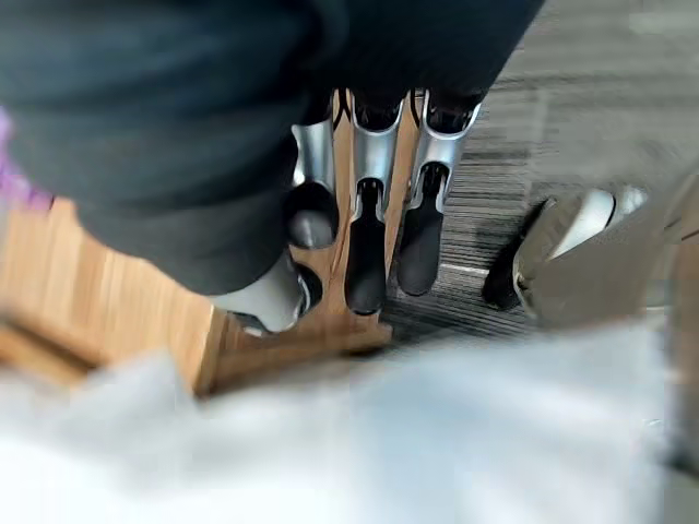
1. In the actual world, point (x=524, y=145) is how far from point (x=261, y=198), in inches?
25.1 inches.
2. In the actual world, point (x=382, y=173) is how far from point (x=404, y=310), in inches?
20.9 inches.
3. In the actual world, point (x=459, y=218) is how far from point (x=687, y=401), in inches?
19.2 inches.
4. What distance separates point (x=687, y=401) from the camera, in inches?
5.6 inches.
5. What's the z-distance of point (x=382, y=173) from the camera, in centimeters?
12.8 centimeters.
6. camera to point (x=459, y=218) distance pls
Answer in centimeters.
60.0 centimeters.
